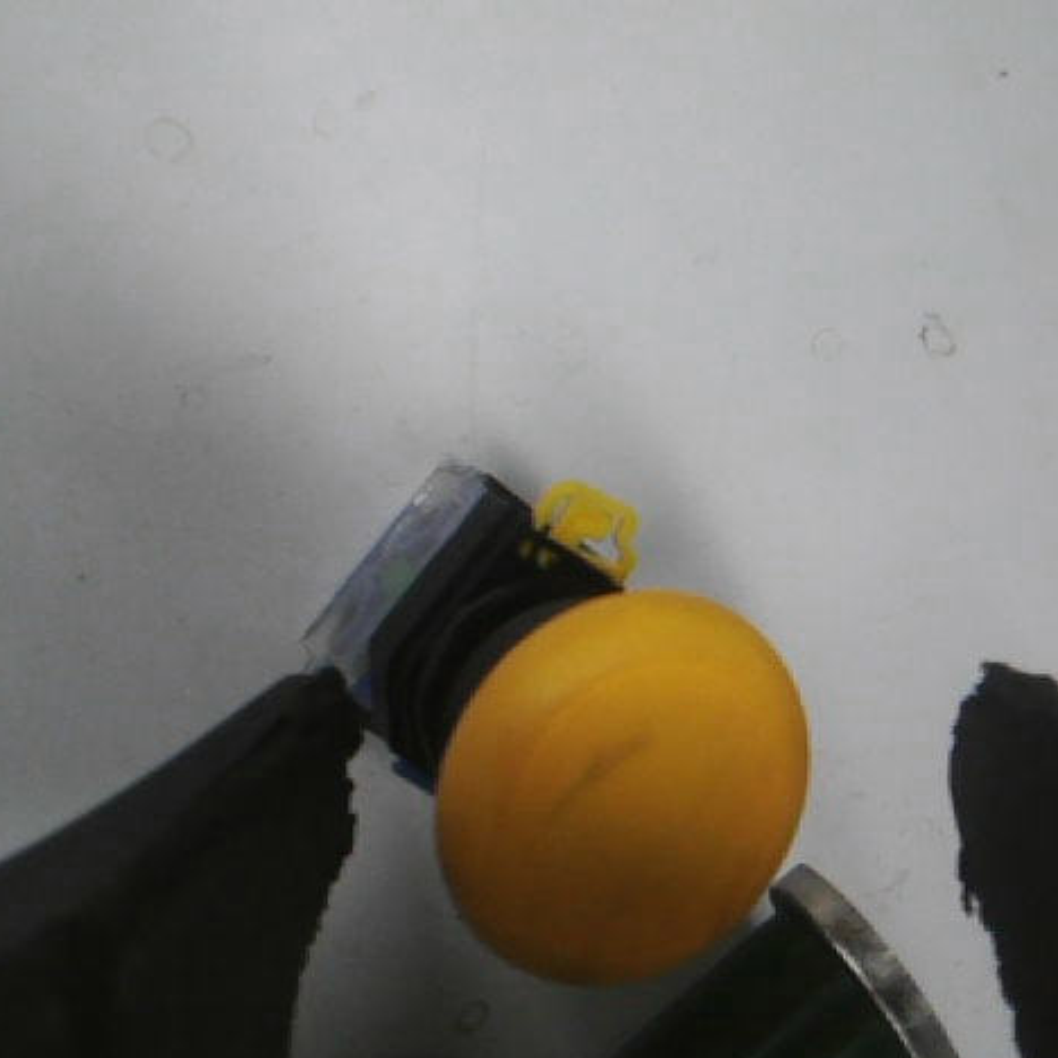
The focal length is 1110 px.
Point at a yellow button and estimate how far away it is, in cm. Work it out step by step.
Location: (622, 774)
Edge pixels: (531, 969), (713, 605)
Size in the image = √((713 − 531)² + (969 − 605)²) = 407 px
Physical size ≈ 3.8 cm
Distance from the camera = focal length × physical size / size in the image = 1110 × 3.8 / 407 = 10.4 cm
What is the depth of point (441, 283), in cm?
16.2
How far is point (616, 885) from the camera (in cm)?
10.4
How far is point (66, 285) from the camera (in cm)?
14.1
